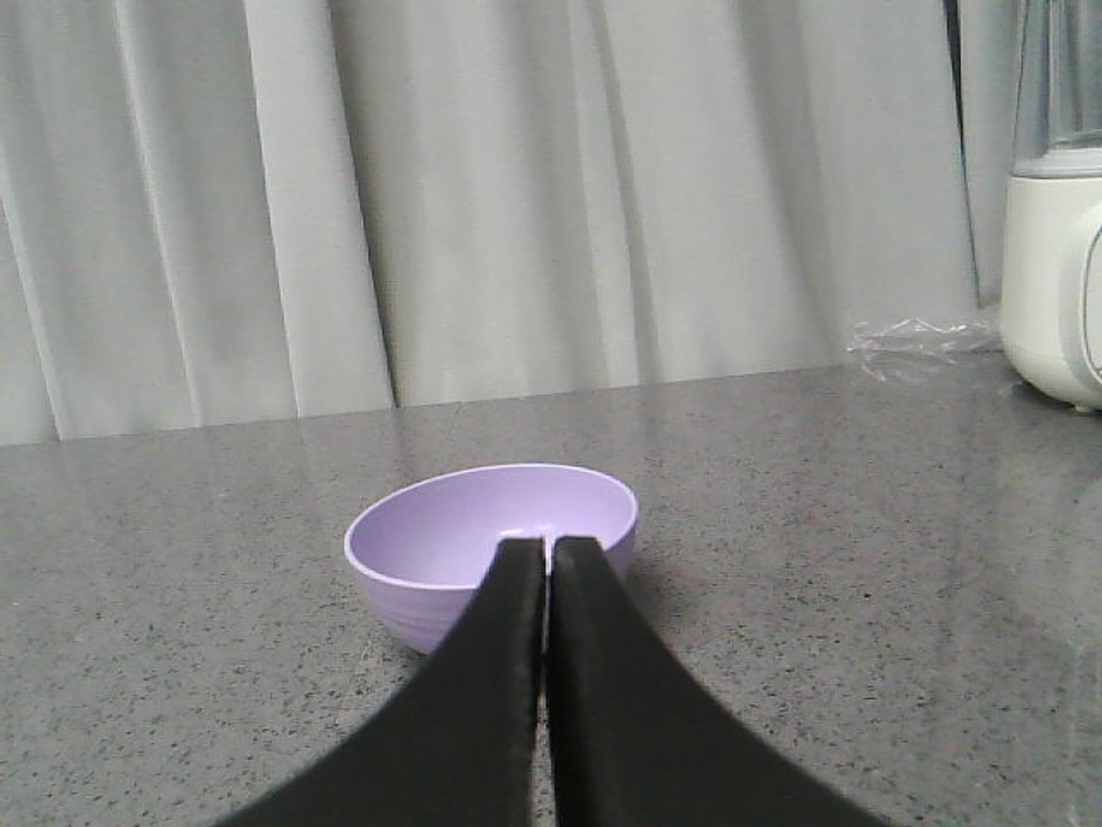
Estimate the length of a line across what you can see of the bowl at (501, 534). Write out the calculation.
Physical size ≈ 13.2 cm
Edge pixels: (363, 591), (625, 485)
Apparent size = sqrt((625 - 363)^2 + (591 - 485)^2) = 283 px
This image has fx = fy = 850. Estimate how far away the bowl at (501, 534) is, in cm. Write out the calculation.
Distance from the camera = focal length * physical size / apparent size = 850 * 13.2 / 283 = 39.6 cm
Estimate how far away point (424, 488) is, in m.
0.443
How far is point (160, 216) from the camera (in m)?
0.773
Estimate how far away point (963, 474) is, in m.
0.534
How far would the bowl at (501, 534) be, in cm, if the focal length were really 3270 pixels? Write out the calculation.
Distance from the camera = focal length * physical size / apparent size = 3270 * 13.2 / 283 = 152.5 cm
